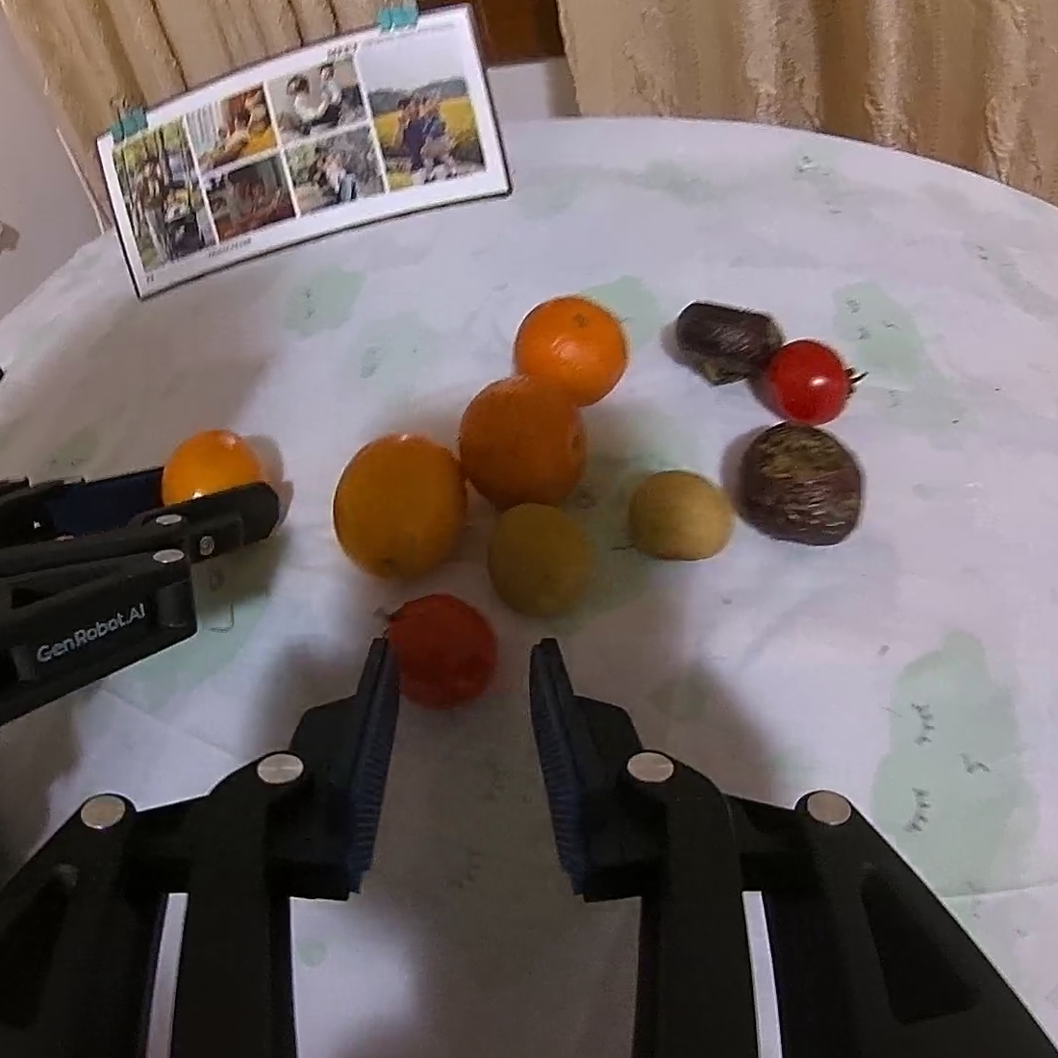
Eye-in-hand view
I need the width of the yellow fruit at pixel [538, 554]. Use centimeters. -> About 2.7 cm, judging by the image.
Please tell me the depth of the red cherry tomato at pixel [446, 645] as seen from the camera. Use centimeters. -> Its depth is about 13.2 cm.
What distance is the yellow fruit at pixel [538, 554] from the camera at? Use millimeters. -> About 143 mm.
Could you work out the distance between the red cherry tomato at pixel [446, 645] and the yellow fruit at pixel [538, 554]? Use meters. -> Estimated: 0.032 m.
